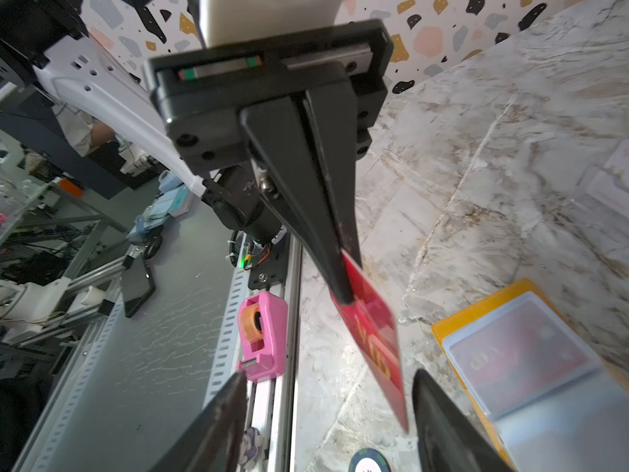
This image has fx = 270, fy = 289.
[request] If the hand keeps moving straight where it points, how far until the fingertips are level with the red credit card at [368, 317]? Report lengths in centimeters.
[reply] 1.5 centimeters in the pointing direction.
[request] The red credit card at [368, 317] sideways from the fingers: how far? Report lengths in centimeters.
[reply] Best guess: 1.6 centimeters to the right.
